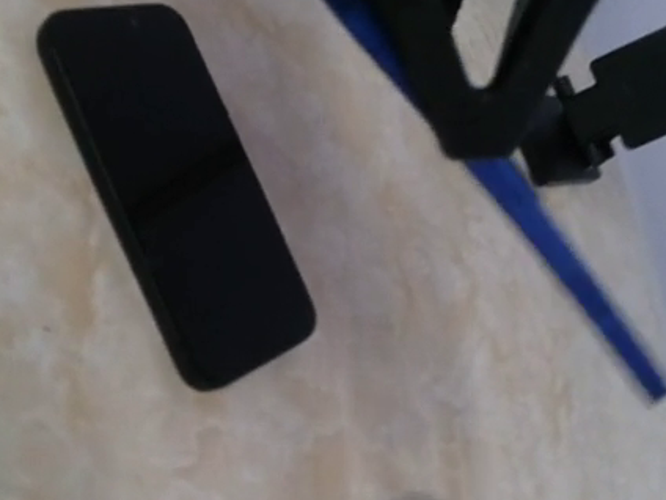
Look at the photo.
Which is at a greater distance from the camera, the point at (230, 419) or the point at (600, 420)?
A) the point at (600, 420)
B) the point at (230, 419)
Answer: A
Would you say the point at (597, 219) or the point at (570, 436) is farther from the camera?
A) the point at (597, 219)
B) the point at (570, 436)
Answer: A
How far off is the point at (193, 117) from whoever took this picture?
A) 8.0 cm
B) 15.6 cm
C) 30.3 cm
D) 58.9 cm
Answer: C
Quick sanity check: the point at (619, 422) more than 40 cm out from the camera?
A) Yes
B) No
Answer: A
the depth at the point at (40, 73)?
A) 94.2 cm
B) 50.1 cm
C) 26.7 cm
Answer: C
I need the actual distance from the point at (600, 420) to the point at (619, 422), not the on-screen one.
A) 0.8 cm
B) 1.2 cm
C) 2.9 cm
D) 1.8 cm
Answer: C
